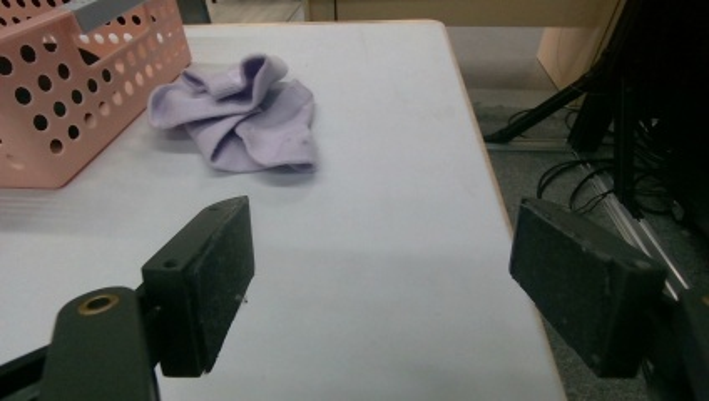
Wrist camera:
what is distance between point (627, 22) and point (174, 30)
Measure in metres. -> 1.215 metres.
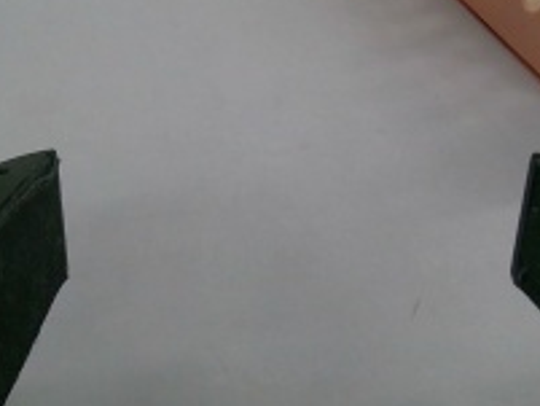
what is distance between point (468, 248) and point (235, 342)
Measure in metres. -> 0.070 metres.
